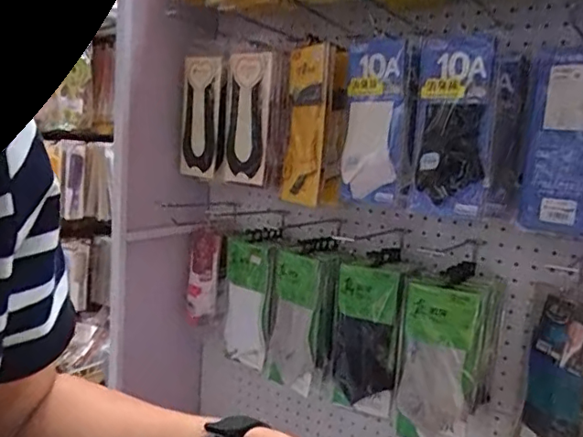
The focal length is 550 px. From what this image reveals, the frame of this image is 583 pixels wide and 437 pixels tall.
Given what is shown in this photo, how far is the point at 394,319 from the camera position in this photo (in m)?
0.830

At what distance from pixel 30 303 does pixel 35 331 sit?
21mm

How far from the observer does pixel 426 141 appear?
0.824 metres

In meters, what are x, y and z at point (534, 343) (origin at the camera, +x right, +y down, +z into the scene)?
(0.343, 0.176, 0.777)

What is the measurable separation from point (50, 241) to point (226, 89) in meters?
0.772

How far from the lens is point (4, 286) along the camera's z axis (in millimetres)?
294

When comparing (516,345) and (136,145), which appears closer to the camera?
(516,345)

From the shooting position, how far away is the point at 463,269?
86.0 centimetres

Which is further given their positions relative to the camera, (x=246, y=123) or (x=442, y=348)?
(x=246, y=123)

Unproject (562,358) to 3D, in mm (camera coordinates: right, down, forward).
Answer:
(358, 186, 730)

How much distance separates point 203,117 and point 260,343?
447 millimetres

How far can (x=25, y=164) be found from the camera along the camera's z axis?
11.36 inches

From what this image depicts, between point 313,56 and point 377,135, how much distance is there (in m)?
0.166

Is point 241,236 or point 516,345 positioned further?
point 241,236

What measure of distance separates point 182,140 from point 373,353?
0.561 meters

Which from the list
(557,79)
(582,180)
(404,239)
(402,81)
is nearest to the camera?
(582,180)

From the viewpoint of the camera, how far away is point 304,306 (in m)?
0.939

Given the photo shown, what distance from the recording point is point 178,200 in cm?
108.9

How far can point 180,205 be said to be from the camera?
1.088 meters

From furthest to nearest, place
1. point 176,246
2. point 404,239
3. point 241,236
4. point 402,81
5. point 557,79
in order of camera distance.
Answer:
point 176,246, point 241,236, point 404,239, point 402,81, point 557,79

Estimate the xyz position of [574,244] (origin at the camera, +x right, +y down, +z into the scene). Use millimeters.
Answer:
(395, 36, 770)

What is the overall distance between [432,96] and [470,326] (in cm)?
32.7

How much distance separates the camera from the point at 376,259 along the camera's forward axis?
887mm
